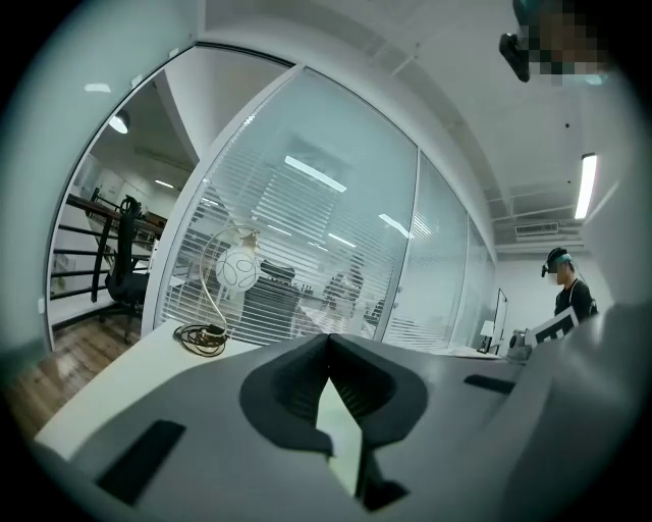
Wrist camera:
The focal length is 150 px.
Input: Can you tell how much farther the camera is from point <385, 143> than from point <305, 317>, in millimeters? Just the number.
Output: 197
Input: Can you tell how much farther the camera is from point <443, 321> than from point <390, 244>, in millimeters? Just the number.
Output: 260
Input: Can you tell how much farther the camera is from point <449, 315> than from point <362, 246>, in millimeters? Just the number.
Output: 379
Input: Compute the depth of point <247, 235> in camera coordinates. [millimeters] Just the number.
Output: 426
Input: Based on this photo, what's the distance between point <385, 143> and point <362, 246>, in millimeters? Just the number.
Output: 723
